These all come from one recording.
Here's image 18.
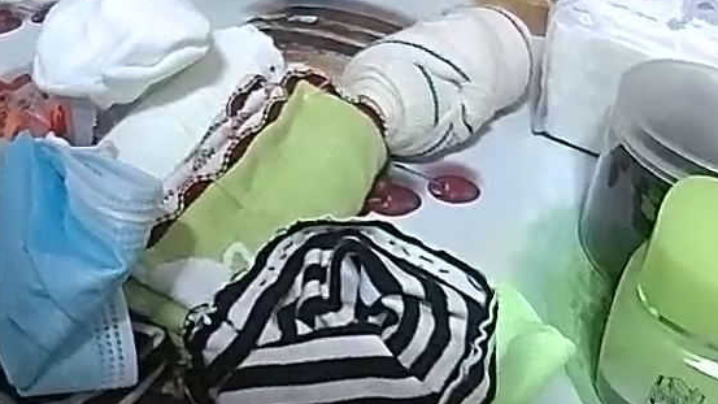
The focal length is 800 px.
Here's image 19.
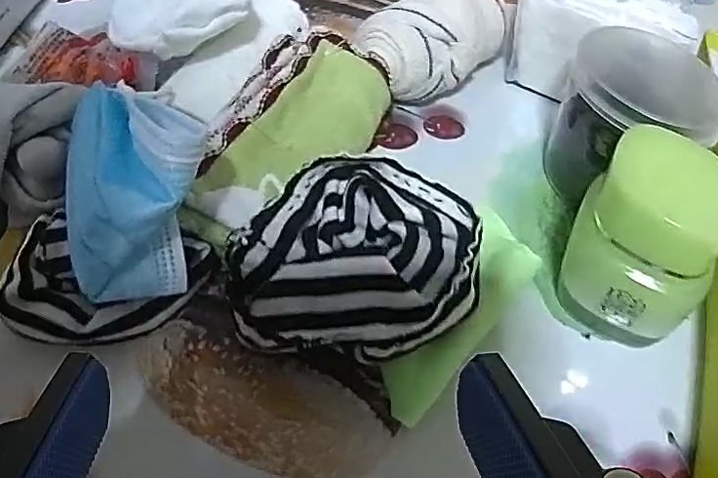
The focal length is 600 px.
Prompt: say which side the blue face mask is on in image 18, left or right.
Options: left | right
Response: left

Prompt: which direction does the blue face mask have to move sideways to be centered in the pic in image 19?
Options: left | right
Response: right

